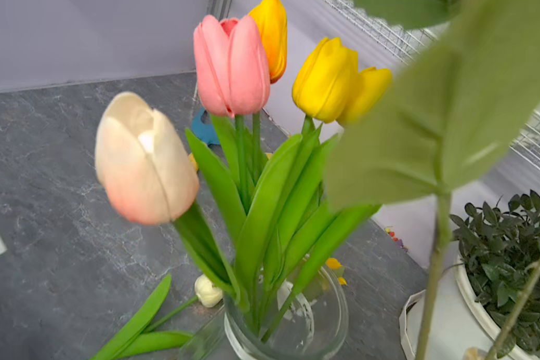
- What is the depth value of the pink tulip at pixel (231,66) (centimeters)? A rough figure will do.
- Roughly 16 centimeters
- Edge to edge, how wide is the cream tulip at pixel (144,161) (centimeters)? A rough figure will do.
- Roughly 3 centimeters
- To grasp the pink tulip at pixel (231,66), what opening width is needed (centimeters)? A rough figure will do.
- Roughly 3 centimeters
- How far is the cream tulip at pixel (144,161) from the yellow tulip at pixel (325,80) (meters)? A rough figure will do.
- Roughly 0.13 meters
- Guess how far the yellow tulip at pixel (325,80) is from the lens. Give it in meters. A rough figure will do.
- Roughly 0.21 meters
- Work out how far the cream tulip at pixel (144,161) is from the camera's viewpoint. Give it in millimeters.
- Roughly 123 millimeters
